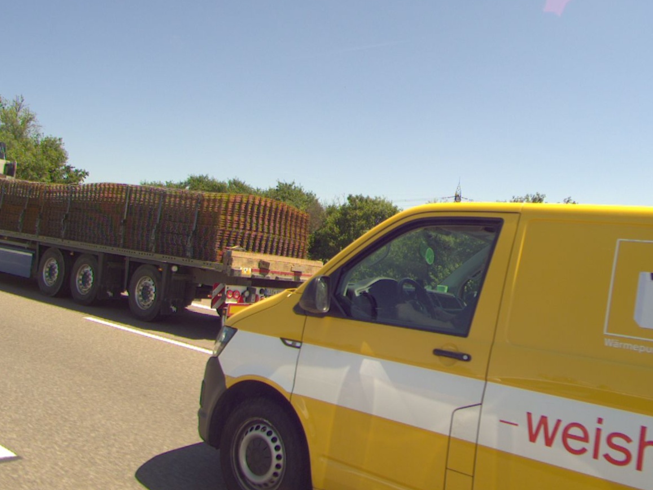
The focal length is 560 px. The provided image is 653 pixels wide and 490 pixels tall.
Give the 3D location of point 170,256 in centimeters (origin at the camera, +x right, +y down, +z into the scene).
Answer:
(-275, 21, 1051)

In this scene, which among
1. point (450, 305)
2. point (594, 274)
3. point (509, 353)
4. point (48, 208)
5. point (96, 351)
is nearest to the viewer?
point (509, 353)

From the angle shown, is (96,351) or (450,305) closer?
(450,305)

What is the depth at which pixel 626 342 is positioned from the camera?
2292 mm

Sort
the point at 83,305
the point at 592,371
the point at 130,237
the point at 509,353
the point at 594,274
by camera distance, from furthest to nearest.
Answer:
1. the point at 83,305
2. the point at 130,237
3. the point at 594,274
4. the point at 509,353
5. the point at 592,371

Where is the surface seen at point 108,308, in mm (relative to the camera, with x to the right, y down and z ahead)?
(-4089, 1180, 11239)

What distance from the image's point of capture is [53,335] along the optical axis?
846 cm

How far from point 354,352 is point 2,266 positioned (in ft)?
44.5

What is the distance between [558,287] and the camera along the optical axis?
3.88m

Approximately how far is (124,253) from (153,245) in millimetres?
730

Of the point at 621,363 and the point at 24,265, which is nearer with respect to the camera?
the point at 621,363

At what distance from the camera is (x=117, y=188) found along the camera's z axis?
11.6 metres

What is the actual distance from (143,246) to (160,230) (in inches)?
21.5

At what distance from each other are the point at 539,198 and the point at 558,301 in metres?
13.6

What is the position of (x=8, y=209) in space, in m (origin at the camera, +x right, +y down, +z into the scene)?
(-7.48, -0.80, 14.47)

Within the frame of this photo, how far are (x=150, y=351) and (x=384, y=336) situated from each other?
5877mm

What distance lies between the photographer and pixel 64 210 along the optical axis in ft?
42.1

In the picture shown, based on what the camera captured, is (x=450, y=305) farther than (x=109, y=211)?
No

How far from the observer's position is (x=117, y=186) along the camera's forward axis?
38.2 feet

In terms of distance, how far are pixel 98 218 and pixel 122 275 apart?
5.25ft

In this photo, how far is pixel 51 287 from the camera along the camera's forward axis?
50.1ft

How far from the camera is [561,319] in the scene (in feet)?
12.2

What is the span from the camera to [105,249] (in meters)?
11.7
